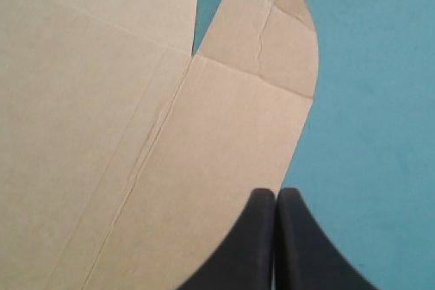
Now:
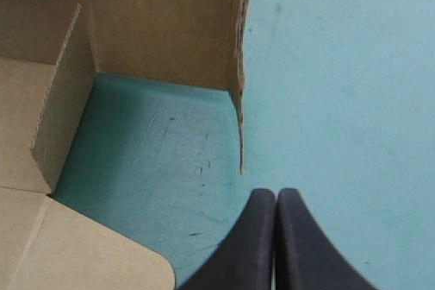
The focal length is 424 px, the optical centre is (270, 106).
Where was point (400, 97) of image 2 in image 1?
[417, 96]
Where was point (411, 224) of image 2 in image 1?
[409, 230]
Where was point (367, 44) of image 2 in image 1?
[389, 32]
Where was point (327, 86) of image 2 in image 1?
[342, 80]
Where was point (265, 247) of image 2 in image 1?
on the gripper
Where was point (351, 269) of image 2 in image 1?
on the gripper
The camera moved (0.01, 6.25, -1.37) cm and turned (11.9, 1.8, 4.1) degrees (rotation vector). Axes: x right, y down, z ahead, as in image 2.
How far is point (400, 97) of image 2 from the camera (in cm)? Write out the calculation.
Match in image 1: (417, 96)
Lens distortion: small
Without the rotation = (417, 96) rotated by (-11.9, -1.8, -4.1) degrees = (406, 174)
Disparity in y = 174 - 97 = 77 px
Pixels from centre = 174 - 106 = 68 px
Depth = (focal length * move down - pixels from centre * move ahead) / disparity = (424 * 6.25 - 68 * (-1.37)) / 77 = (2650 - (-93.16)) / 77 = 2743.16 / 77 = 35.6 cm
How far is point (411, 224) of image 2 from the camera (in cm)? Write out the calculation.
Match in image 1: (409, 230)
Lens distortion: small
Without the rotation = (409, 230) rotated by (-11.9, -1.8, -4.1) degrees = (418, 320)
Disparity in y = 320 - 224 = 96 px
Pixels from centre = 320 - 106 = 214 px
Depth = (focal length * move down - pixels from centre * move ahead) / disparity = (424 * 6.25 - 214 * (-1.37)) / 96 = (2650 - (-293.18)) / 96 = 2943.18 / 96 = 30.7 cm
